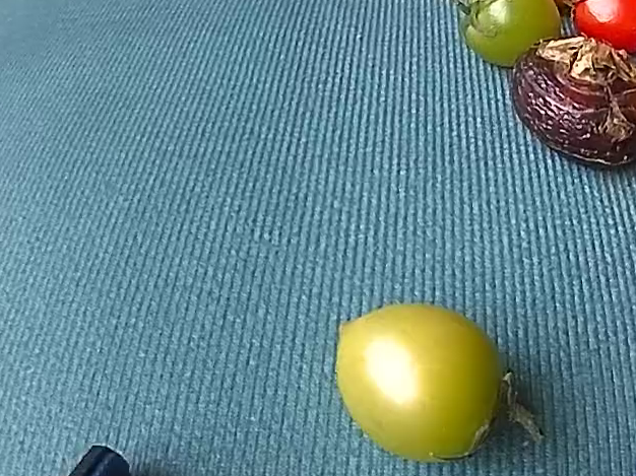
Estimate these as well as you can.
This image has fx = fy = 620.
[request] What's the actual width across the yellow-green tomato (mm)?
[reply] 29
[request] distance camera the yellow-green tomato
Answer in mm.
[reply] 100
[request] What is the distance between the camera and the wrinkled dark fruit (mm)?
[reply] 143
